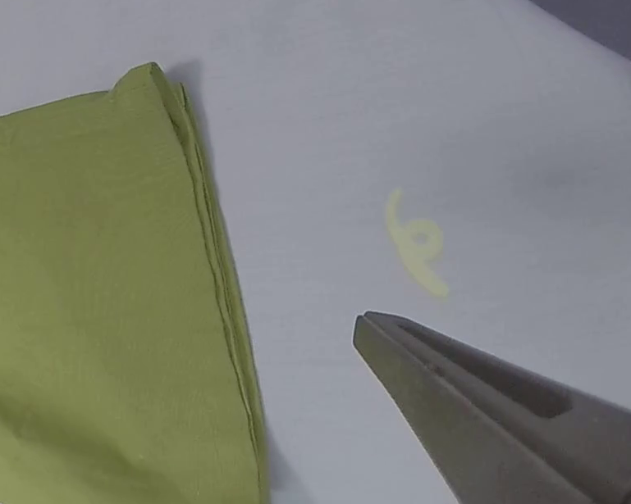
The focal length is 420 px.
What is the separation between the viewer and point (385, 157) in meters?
0.209

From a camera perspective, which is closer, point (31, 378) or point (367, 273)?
point (367, 273)

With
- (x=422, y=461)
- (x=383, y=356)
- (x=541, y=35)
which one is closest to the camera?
(x=383, y=356)

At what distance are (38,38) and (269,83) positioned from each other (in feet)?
0.587

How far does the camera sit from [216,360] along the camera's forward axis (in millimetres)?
230

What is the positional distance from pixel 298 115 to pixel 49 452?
258mm

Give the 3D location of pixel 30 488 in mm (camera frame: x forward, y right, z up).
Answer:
(240, -169, -175)

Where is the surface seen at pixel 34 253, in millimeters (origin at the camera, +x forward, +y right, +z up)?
(236, -174, -10)

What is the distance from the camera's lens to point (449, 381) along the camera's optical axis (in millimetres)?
79

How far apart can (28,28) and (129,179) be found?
153mm

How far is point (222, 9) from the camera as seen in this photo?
0.208 meters

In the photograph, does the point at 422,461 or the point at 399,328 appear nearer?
the point at 399,328

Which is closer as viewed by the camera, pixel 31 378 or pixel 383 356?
pixel 383 356

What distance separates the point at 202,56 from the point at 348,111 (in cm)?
8.7

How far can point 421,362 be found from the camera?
85 mm

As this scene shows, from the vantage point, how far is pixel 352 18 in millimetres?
200

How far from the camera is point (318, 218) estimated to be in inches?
8.55

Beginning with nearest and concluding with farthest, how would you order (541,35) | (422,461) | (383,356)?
1. (383,356)
2. (541,35)
3. (422,461)

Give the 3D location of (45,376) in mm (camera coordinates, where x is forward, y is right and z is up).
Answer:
(246, -165, -93)

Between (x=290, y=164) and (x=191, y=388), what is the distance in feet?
0.433

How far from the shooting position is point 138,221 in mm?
225

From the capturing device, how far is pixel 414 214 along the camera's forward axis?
211mm

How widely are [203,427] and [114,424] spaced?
0.191 feet
